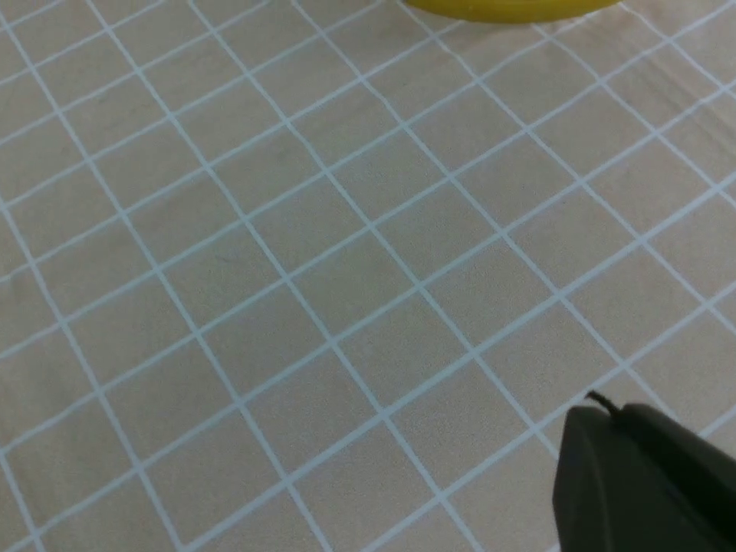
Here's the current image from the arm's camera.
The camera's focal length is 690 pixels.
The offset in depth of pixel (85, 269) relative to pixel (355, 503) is 49 mm.
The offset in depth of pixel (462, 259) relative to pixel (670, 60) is -57 mm.
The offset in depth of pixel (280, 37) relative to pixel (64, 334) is 77 mm.
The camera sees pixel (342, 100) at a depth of 368 mm.
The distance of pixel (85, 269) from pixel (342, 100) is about 157 mm.
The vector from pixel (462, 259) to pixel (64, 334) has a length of 187 mm.
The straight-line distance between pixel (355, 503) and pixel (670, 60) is 286 mm.
